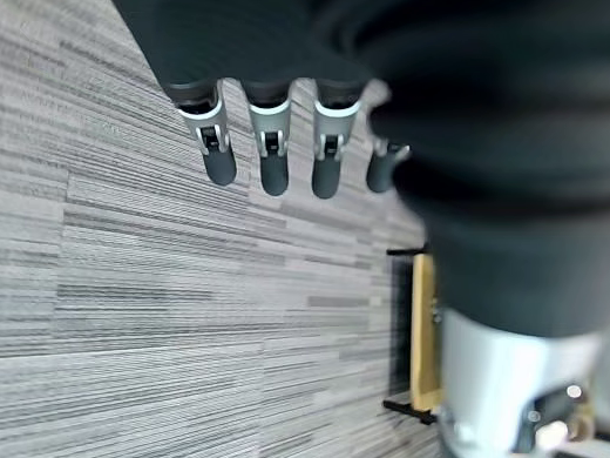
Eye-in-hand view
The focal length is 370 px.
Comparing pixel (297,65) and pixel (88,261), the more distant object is pixel (88,261).
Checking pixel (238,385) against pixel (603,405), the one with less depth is pixel (238,385).
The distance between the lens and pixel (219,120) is 0.13 metres.
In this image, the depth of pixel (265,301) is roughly 0.85 metres.
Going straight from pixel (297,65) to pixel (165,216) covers 0.67 metres.
